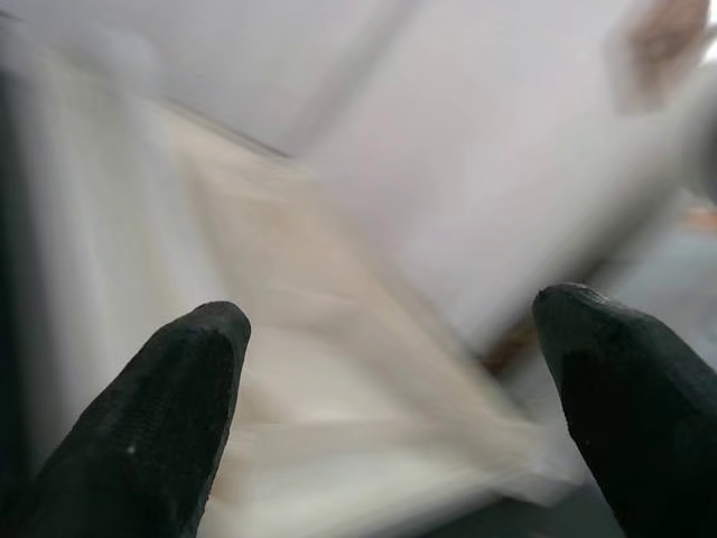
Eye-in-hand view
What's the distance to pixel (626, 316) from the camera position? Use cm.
The camera is 8 cm from pixel (626, 316).

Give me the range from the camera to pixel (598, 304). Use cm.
Around 8 cm.

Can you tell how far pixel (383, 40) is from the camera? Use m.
It's 0.83 m away.

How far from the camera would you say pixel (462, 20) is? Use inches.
That's 33 in.

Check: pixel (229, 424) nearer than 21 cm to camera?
yes

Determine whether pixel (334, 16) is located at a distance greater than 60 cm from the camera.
yes

